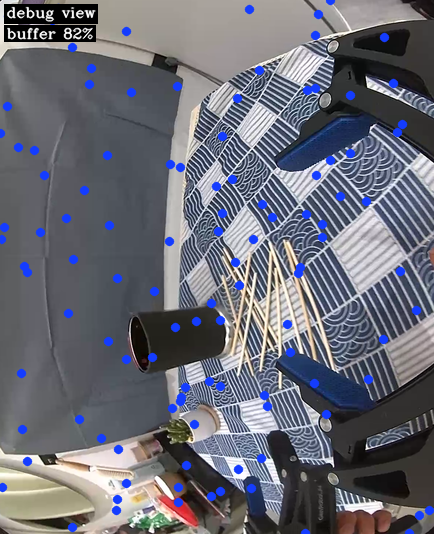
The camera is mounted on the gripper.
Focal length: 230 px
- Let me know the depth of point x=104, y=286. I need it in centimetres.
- 48.0 cm
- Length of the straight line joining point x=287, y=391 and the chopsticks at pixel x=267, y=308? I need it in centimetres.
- 14.0 cm
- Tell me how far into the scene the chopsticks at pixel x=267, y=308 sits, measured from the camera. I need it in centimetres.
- 33.4 cm
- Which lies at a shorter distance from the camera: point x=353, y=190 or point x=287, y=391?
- Point x=353, y=190
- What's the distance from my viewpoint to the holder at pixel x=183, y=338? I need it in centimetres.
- 34.4 cm
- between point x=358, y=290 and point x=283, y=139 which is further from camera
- Point x=283, y=139
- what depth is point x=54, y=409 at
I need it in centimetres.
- 38.6 cm
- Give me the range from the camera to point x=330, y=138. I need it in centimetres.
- 7.3 cm
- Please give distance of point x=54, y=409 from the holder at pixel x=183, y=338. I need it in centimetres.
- 45.5 cm
